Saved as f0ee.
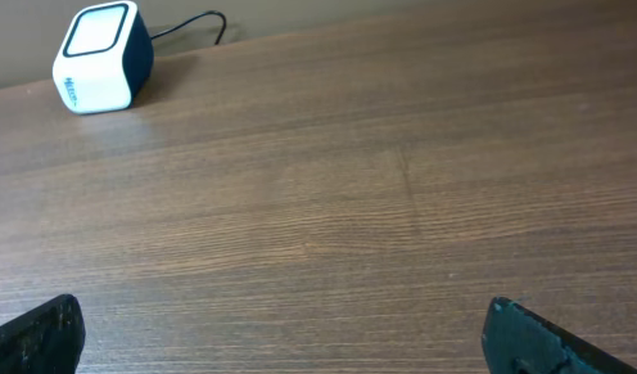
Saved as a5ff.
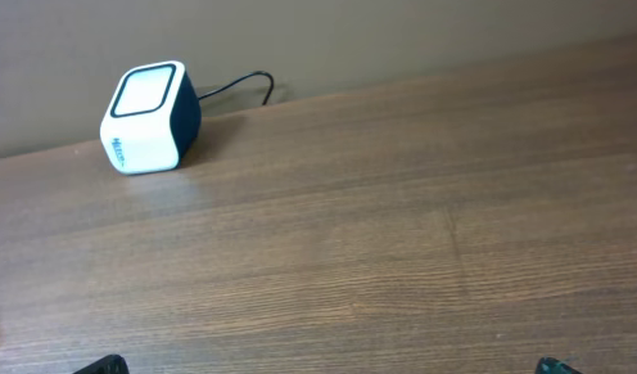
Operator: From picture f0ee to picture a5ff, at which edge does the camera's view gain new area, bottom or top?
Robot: top
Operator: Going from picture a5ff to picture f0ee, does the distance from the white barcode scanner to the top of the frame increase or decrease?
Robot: decrease
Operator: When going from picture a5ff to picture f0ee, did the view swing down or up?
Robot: down
